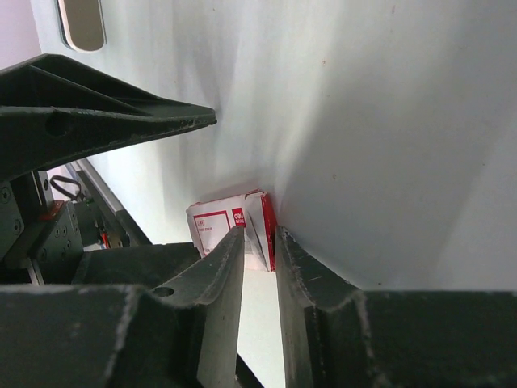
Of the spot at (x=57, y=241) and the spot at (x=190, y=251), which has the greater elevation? spot at (x=57, y=241)
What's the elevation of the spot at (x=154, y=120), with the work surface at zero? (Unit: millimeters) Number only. 42
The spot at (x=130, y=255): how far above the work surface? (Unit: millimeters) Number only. 49
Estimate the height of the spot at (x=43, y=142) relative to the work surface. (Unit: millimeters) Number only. 82
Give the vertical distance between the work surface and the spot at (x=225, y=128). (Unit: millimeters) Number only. 0
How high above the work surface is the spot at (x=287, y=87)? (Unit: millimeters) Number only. 0
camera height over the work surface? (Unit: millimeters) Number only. 92
